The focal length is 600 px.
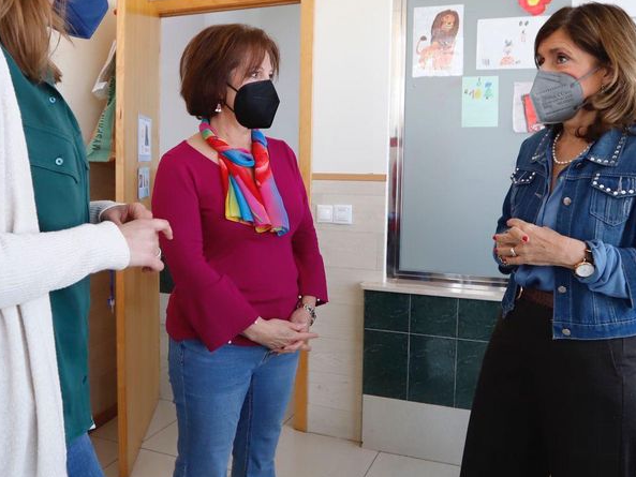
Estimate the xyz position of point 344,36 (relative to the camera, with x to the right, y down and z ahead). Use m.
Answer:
(0.12, -0.91, 2.64)

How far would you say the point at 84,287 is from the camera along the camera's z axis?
94cm

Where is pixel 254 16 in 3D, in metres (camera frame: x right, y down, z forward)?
(-0.54, -1.90, 4.98)

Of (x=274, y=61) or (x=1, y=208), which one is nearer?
(x=1, y=208)

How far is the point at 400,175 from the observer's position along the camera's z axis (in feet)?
8.64

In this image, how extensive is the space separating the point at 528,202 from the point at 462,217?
1.14 metres

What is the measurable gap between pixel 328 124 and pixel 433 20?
64 cm

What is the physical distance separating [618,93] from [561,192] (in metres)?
0.23

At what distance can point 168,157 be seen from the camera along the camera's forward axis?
1.46 meters

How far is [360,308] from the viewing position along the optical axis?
2.73 metres

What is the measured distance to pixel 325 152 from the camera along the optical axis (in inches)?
107

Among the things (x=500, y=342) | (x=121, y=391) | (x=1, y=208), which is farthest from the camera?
(x=121, y=391)

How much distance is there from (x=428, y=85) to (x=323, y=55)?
0.50 meters

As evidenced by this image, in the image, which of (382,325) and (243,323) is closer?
(243,323)

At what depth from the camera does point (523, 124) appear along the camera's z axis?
242 cm

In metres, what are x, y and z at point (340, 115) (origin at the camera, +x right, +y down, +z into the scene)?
(0.10, -0.56, 2.68)

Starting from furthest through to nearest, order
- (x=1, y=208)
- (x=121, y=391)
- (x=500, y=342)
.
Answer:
(x=121, y=391) > (x=500, y=342) > (x=1, y=208)

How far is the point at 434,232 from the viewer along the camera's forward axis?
261cm

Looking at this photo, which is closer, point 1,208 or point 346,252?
point 1,208

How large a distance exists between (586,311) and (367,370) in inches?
60.9

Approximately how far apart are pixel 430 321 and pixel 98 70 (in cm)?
194

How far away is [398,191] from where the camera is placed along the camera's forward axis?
264 cm

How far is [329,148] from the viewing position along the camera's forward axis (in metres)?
2.71
